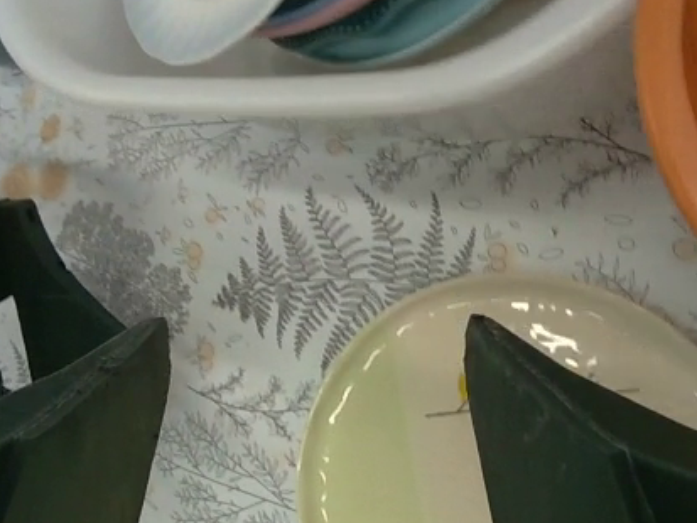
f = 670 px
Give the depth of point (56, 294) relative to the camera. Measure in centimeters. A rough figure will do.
Point (56, 294) is at a depth of 33 centimeters.
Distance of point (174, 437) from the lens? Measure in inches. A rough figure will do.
In camera coordinates, point (174, 437) has a depth of 15 inches.
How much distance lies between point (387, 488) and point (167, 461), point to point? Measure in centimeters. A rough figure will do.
The straight-line distance between point (387, 488) and point (167, 461) is 14 centimeters.
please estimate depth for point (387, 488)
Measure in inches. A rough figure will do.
Measured from the camera, point (387, 488) is 13 inches away.
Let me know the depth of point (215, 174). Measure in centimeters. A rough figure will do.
Measured from the camera, point (215, 174) is 39 centimeters away.
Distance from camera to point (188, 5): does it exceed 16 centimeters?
Yep.
